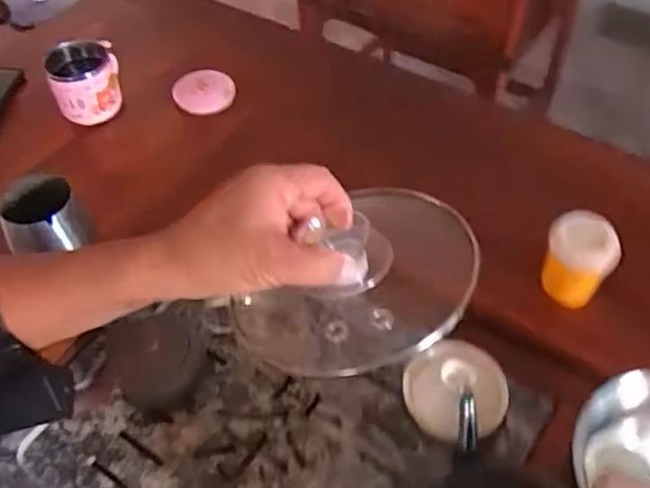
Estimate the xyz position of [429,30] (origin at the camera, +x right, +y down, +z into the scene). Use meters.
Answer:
(0.227, -0.464, 1.480)

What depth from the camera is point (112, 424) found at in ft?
2.108

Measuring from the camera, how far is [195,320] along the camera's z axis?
691 millimetres

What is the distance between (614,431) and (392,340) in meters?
0.220

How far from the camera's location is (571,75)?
205.8cm

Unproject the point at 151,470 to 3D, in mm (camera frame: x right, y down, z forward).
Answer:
(-161, 211, 614)

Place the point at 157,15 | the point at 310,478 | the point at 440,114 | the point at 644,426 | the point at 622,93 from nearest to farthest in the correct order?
the point at 644,426 → the point at 310,478 → the point at 440,114 → the point at 157,15 → the point at 622,93

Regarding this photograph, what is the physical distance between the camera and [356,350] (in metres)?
0.678

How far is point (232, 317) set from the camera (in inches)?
27.28

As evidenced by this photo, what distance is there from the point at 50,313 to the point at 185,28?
81.4 cm

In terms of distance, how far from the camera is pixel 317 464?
617 mm

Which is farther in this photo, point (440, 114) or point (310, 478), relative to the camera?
point (440, 114)

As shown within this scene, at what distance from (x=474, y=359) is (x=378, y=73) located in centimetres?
50.2

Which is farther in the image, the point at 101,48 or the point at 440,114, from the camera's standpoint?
the point at 440,114

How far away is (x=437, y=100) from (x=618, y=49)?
1.254 meters

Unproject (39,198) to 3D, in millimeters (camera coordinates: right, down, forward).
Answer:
(-295, -47, 681)

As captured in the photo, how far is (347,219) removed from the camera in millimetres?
414

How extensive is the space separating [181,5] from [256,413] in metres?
0.710

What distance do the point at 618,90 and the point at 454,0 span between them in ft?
2.685

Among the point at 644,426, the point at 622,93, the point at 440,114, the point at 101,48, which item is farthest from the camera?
the point at 622,93

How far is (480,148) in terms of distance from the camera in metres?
0.967

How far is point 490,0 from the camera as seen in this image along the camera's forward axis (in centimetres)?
140.0

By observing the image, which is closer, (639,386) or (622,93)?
(639,386)
